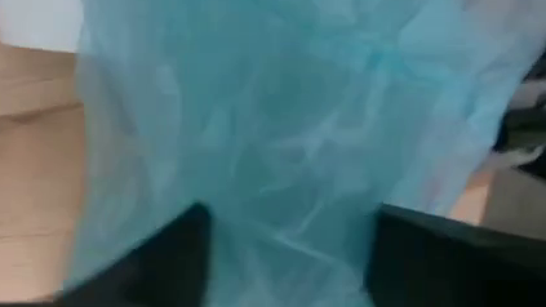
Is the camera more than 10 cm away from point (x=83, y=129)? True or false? True.
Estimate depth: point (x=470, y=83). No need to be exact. Looks like 21 cm.
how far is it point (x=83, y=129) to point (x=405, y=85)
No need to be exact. roughly 14 cm
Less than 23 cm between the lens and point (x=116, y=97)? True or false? True.
